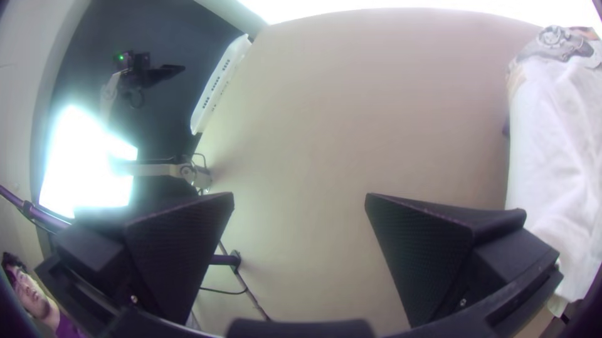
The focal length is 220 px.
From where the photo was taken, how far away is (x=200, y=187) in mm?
686

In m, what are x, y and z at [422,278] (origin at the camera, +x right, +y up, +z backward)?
(0.043, -0.048, -0.056)

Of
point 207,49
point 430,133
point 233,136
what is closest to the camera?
point 430,133

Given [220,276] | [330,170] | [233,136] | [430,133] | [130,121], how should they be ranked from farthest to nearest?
[130,121], [233,136], [220,276], [330,170], [430,133]

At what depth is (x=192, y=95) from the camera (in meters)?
1.60

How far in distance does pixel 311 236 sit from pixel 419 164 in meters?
0.22

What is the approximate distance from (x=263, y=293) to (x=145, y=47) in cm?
185.4

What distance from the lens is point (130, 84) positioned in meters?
0.44

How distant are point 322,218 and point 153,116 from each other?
1638 mm

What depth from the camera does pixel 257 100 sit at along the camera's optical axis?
661 mm

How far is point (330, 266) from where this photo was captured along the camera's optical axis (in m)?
0.31

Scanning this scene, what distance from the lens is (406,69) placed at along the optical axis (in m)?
0.34

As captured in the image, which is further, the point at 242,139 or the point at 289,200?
the point at 242,139

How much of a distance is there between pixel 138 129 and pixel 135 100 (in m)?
1.17

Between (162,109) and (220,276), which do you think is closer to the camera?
(220,276)

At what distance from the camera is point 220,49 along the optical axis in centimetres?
166.0

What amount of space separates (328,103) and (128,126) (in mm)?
1627

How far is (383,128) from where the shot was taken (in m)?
0.34

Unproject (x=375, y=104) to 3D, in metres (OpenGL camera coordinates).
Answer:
(0.133, 0.071, -0.366)

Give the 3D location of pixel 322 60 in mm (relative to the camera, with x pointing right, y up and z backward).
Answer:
(51, 210, -514)

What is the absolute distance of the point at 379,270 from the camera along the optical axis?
0.852 feet

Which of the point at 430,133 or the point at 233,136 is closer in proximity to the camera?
the point at 430,133

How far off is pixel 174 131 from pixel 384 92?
168.0 centimetres
